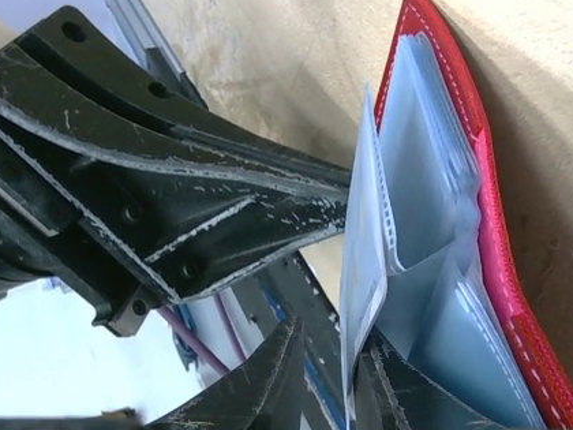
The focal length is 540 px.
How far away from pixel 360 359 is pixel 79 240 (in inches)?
4.90

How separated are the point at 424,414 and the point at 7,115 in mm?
144

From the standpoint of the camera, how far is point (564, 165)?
11.5 centimetres

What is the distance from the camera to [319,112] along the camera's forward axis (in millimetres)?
221

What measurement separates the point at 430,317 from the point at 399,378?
25 millimetres

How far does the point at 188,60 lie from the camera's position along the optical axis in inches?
15.35

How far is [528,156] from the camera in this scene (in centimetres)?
12.4

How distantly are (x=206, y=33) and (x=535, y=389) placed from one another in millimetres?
296

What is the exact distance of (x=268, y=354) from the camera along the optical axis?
0.110 meters

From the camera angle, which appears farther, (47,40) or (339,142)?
(339,142)

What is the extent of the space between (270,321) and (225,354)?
0.656 feet

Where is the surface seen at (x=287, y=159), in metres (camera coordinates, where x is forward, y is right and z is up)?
(0.175, 0.001, 0.018)

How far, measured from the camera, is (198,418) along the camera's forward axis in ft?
0.252

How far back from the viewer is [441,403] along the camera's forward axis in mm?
82

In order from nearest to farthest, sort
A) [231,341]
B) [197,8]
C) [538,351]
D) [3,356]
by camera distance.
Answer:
[538,351] → [197,8] → [231,341] → [3,356]

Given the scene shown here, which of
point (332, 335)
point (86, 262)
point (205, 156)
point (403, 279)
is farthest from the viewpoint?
point (332, 335)

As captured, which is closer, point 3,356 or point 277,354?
point 277,354

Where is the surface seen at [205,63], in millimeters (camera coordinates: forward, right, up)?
(355, -51, 95)

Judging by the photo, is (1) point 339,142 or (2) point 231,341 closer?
(1) point 339,142

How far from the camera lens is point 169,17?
0.406 metres

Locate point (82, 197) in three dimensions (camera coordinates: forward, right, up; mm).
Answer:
(180, -66, 5)

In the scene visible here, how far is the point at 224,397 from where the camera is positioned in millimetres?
86

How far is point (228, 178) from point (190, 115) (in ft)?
0.094
